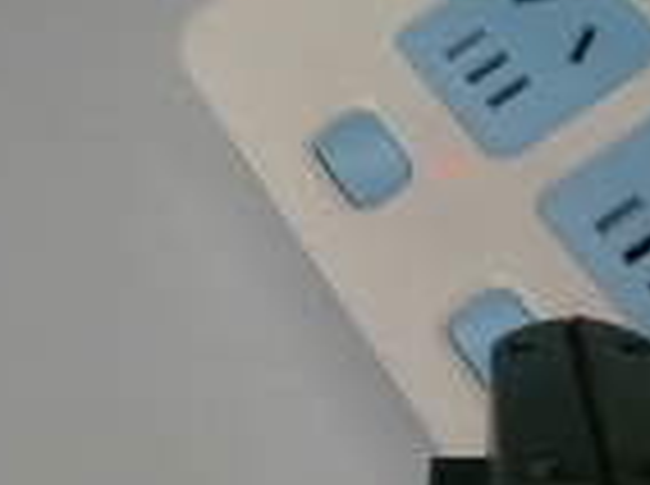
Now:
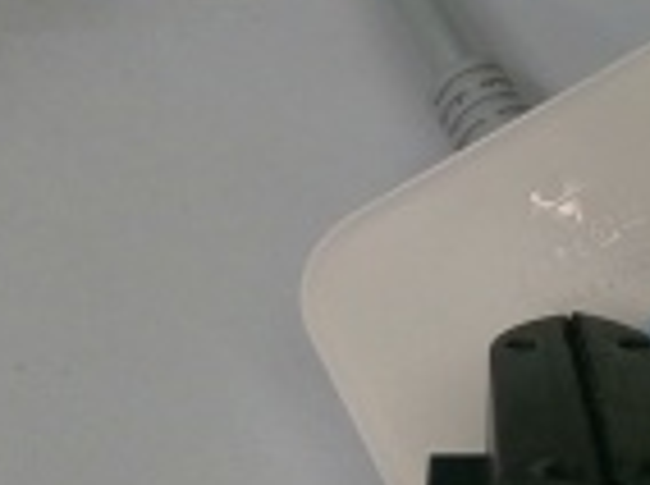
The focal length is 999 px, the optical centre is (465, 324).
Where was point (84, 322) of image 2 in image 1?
[43, 143]
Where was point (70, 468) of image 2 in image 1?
[35, 239]
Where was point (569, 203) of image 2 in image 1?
out of view
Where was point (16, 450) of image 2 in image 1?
out of view
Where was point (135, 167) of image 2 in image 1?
[78, 37]
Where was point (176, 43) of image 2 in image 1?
out of view
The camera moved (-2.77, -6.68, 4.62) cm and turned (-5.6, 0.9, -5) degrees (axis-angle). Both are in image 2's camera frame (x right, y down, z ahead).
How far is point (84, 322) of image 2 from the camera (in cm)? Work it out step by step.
Same point in image 1: (43, 143)
Lens distortion: small
Corrected for the turn = (43, 143) rotated by (5.6, -0.9, 5) degrees = (36, 0)
Shift in y = 0 - 322 = -322 px
Pixels from centre = 0 - 324 = -324 px
Depth = (focal length * move down - pixels from centre * move ahead) / shift = (999 * (-6.68) - (-324) * 4.62) / (-322) = (-6673.32 - (-1496.88)) / (-322) = -5176.44 / (-322) = 16.1 cm
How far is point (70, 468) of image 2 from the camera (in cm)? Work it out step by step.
Same point in image 1: (35, 239)
Lens distortion: small
Corrected for the turn = (35, 239) rotated by (5.6, -0.9, 5) degrees = (23, 100)
Shift in y = 100 - 468 = -368 px
Pixels from centre = 100 - 324 = -224 px
Depth = (focal length * move down - pixels from centre * move ahead) / shift = (999 * (-6.68) - (-224) * 4.62) / (-368) = (-6673.32 - (-1034.88)) / (-368) = -5638.44 / (-368) = 15.3 cm
